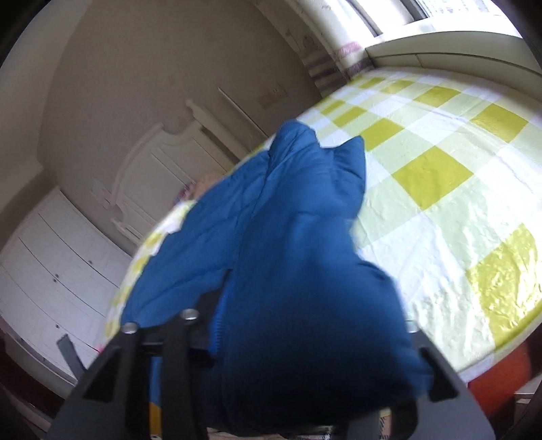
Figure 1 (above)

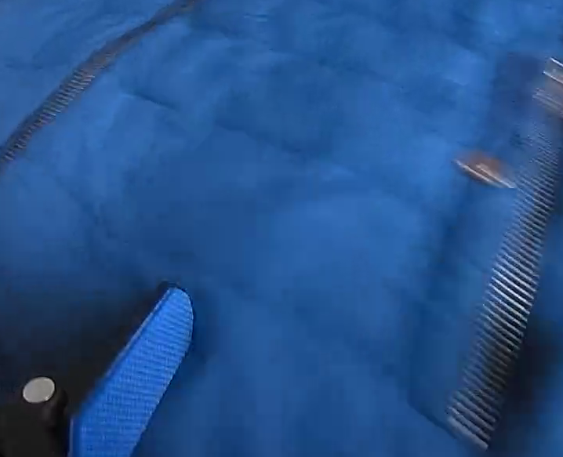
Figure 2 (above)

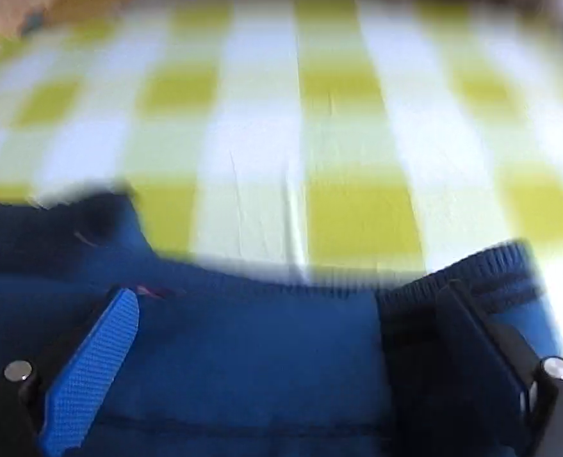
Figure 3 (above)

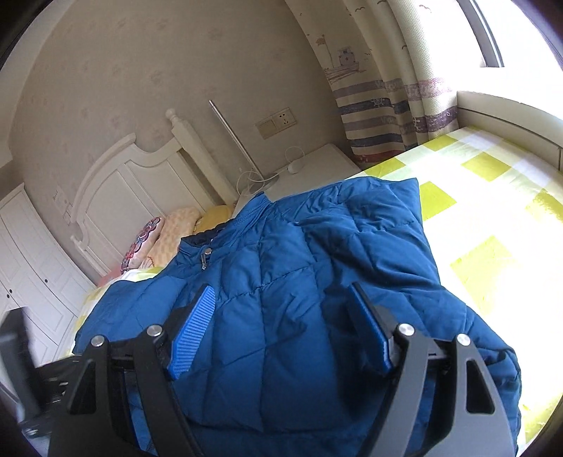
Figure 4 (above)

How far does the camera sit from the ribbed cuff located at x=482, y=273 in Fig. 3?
Maybe 0.12 m.

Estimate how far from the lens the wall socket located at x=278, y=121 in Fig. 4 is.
Estimated at 0.90 m.

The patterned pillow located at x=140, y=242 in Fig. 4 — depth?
0.87 m.

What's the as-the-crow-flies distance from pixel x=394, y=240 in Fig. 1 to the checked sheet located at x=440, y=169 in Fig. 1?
It comes to 0.08 m.

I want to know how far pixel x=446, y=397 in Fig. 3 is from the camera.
About 0.11 m from the camera.

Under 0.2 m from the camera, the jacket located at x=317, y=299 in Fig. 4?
Yes

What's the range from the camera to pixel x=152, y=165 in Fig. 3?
Roughly 0.21 m.

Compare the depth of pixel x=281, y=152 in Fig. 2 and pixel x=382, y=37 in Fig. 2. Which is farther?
The more distant is pixel x=382, y=37 in Fig. 2.

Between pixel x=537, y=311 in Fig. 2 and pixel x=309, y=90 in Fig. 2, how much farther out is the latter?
Depth difference is 0.06 m.

